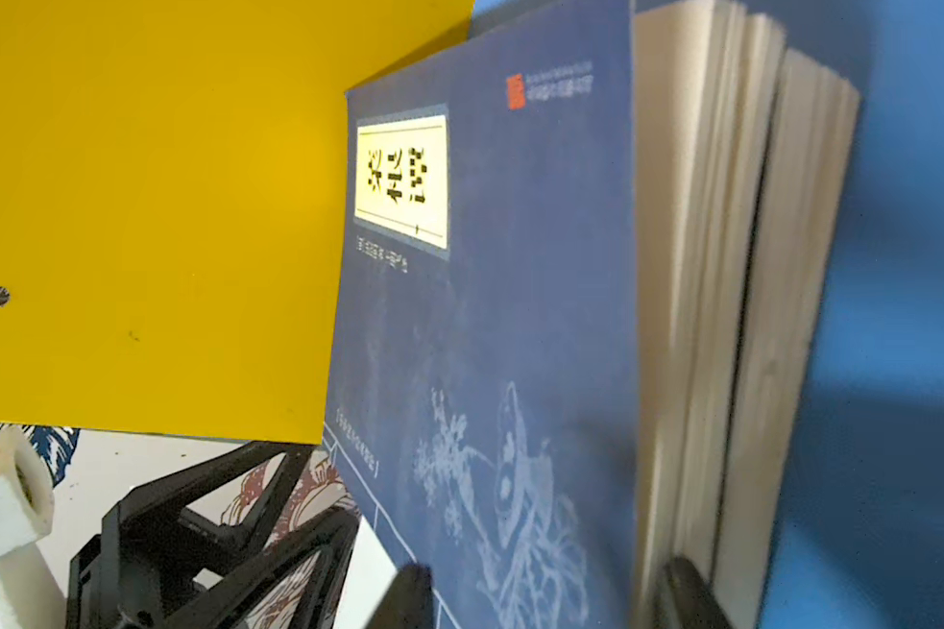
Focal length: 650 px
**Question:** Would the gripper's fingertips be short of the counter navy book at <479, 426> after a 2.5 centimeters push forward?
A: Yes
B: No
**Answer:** A

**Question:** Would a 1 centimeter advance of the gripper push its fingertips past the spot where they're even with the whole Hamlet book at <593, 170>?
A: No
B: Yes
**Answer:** A

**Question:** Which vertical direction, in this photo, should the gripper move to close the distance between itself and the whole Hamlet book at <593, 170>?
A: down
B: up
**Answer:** B

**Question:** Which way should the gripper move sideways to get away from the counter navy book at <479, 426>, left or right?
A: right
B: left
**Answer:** A

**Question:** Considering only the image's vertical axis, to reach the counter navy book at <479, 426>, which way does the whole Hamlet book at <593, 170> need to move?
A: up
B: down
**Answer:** B

